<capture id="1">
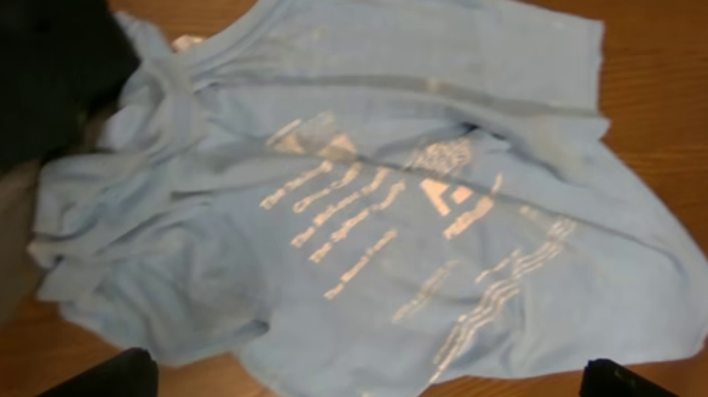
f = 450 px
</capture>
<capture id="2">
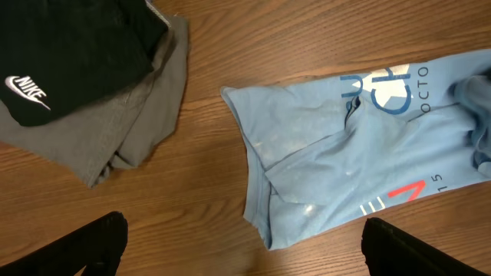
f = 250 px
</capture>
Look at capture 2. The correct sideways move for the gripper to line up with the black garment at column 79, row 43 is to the left.
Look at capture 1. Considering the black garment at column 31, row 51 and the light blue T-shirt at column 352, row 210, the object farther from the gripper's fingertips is the light blue T-shirt.
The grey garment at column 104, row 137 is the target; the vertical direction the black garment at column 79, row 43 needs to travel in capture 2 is down.
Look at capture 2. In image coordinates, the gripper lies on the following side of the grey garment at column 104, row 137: right.
